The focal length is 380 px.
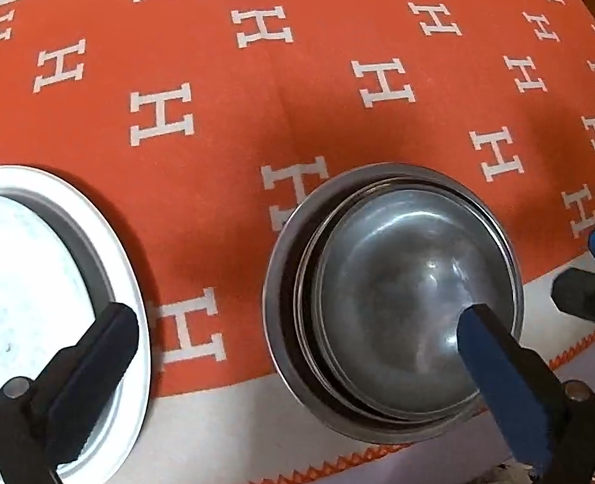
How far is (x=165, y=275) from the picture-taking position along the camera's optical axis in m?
0.22

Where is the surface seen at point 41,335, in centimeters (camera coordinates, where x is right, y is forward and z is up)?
(-15.3, 18.7, -6.1)

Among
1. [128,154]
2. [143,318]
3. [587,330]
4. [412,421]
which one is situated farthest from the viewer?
[587,330]

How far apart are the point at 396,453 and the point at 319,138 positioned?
8.70 inches

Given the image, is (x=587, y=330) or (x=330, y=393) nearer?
(x=330, y=393)

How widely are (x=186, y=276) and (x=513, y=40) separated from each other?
394 mm

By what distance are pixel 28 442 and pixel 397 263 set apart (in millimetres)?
164

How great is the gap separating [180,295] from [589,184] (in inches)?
14.71

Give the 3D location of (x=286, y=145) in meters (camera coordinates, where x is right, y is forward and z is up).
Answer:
(-0.007, 0.254, 0.065)

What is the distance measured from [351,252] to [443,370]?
0.246ft

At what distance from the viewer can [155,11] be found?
0.871 feet

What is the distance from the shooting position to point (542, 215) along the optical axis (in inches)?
10.79

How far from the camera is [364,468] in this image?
21.3cm

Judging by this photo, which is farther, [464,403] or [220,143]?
[220,143]

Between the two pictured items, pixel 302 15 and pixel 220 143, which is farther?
pixel 302 15

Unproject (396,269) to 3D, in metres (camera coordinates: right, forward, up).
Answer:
(0.048, 0.180, -0.014)

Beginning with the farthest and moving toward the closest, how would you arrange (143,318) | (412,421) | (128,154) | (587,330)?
(587,330), (128,154), (143,318), (412,421)

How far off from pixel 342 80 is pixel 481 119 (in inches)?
4.93

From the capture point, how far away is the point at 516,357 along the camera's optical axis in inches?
3.21

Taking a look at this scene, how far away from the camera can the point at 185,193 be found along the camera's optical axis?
0.775 ft

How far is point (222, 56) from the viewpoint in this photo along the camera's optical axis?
264 mm

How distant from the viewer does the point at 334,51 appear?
27.9cm

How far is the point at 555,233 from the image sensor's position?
10.73 inches
